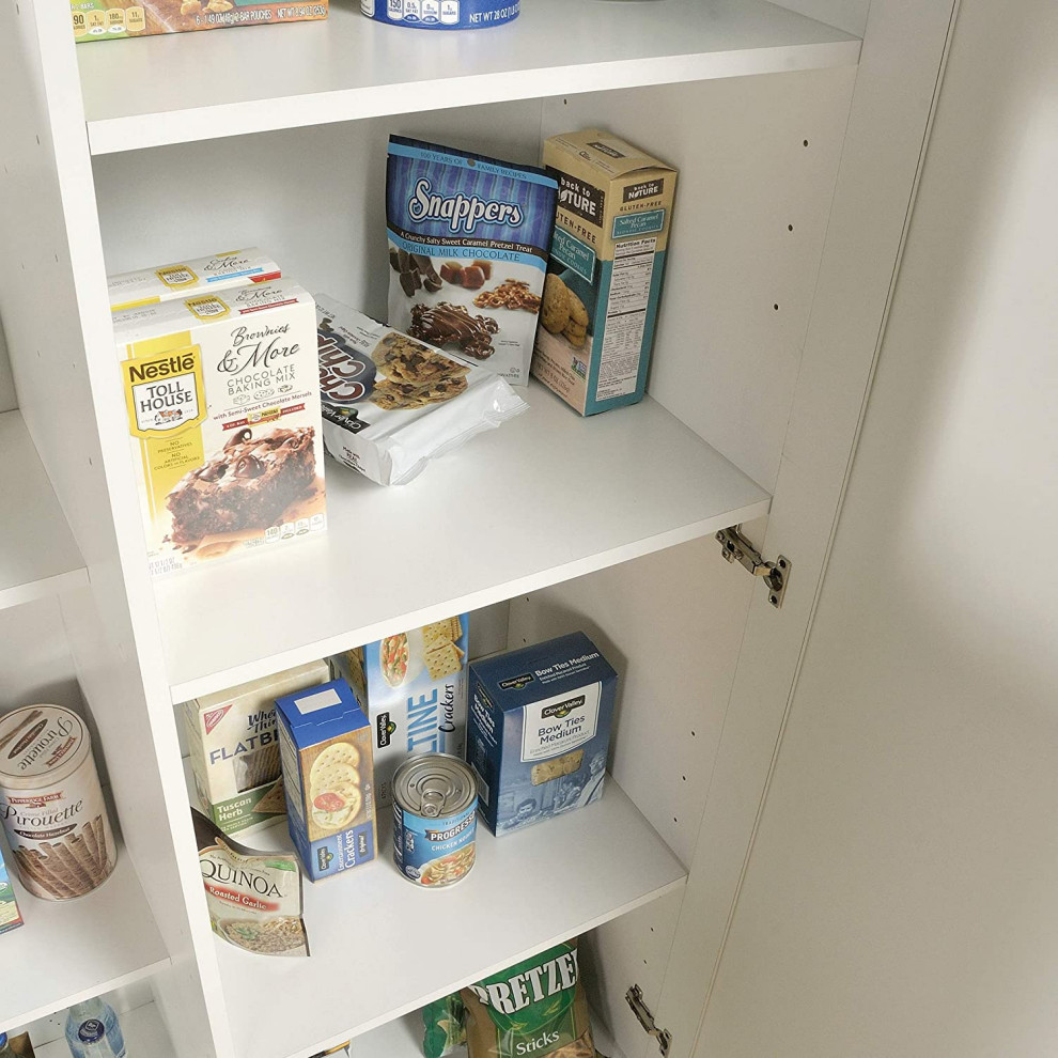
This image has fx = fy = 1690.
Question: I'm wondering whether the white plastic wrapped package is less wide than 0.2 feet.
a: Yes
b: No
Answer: b

